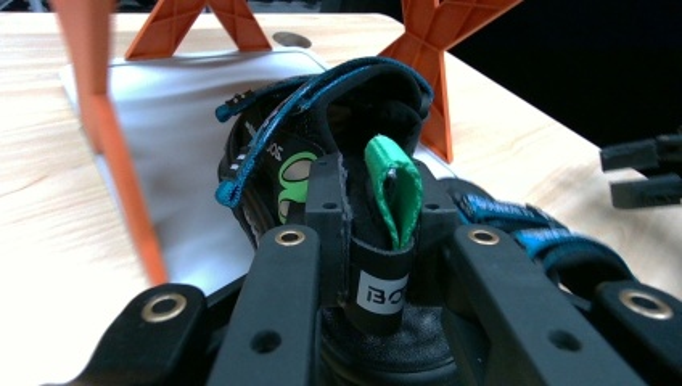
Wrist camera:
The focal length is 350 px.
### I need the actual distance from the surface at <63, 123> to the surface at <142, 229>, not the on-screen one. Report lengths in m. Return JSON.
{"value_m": 0.152}

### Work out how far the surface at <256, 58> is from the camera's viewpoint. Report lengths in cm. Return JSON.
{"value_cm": 36.1}

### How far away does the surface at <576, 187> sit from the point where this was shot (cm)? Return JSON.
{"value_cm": 35.5}

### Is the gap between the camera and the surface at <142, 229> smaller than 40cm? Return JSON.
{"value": true}

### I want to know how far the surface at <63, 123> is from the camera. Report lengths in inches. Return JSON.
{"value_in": 9.6}

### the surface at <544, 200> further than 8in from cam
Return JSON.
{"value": true}

